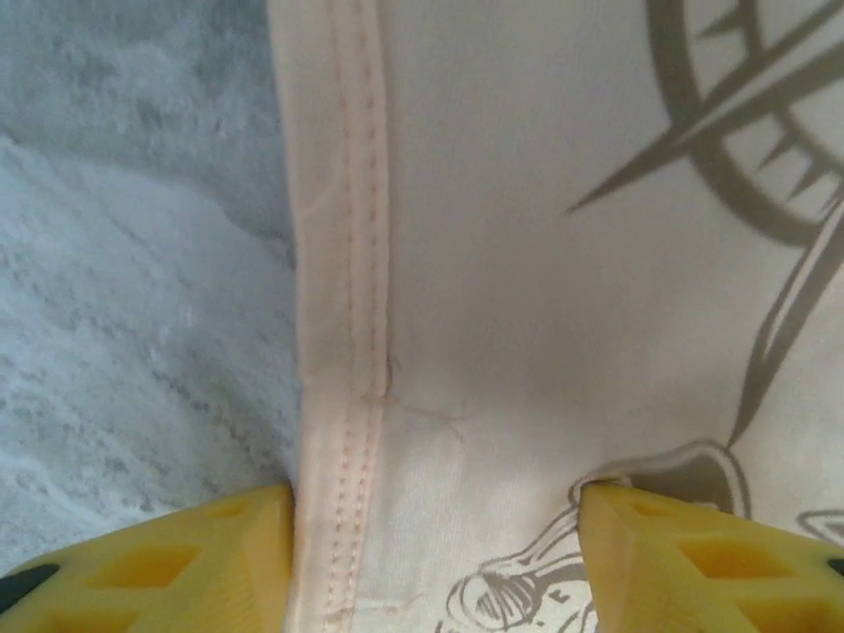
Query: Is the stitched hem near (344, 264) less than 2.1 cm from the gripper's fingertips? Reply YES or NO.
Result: NO.
